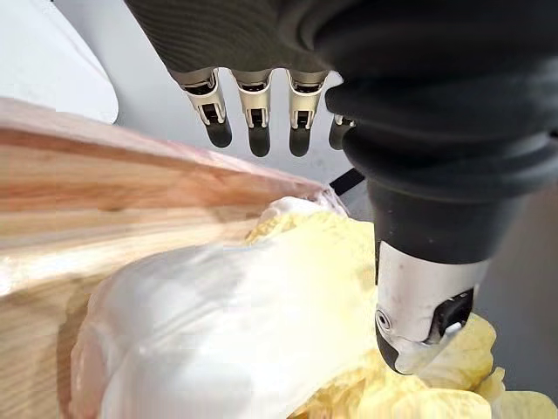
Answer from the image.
For this image, determine the depth of the spot at pixel (455, 306). Roughly is fine. Say it as you would aloud.
eight centimetres
What distance is there between the spot at pixel (430, 258) and the spot at pixel (260, 88)? Roughly is fine. Say it as you would aloud.
twelve centimetres
How far back from the lens is the spot at pixel (430, 258)? Roughly is fine. Say it as you would aloud.
seven centimetres
Checking: how far is the spot at pixel (260, 88) from my camera right now? Roughly is fine. Say it as you would aloud.
fourteen centimetres
